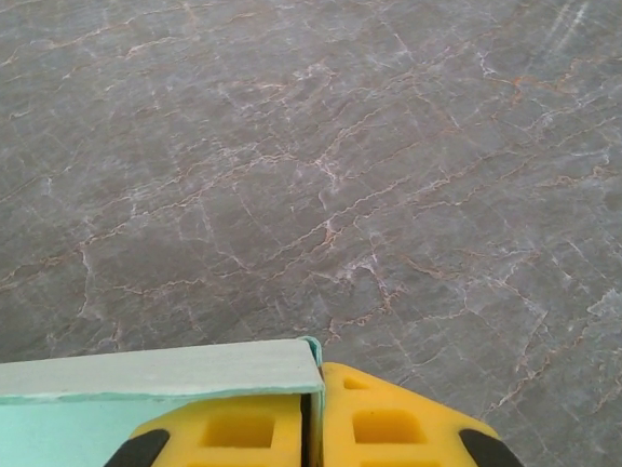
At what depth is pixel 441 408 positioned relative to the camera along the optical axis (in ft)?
0.232

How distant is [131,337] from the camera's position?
21.3 cm

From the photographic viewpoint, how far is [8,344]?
214 mm

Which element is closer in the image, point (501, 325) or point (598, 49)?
point (501, 325)

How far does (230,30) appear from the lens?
32.8 cm

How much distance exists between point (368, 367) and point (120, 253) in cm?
14.8

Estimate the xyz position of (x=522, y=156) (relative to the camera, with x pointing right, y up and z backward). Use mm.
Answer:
(130, 48, -258)

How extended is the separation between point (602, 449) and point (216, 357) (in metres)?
0.182

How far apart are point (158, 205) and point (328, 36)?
7.24 inches

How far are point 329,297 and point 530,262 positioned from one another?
109 millimetres

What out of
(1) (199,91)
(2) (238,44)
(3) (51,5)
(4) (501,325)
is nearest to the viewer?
(4) (501,325)

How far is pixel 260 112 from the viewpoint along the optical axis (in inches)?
11.17

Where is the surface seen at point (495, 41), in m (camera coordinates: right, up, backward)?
(0.138, 0.143, -0.310)

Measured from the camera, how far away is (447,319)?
0.692ft

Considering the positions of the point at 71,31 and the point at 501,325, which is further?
the point at 71,31

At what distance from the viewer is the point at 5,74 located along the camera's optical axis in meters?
0.314

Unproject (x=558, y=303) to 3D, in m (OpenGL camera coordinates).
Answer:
(0.125, -0.035, -0.213)

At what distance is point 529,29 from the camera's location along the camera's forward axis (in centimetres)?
31.4

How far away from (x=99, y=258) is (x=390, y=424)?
211 millimetres

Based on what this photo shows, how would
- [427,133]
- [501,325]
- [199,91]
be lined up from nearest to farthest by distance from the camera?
[501,325] < [427,133] < [199,91]

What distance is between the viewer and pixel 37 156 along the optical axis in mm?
274

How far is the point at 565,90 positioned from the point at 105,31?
0.349 m

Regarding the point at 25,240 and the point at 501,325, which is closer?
the point at 501,325
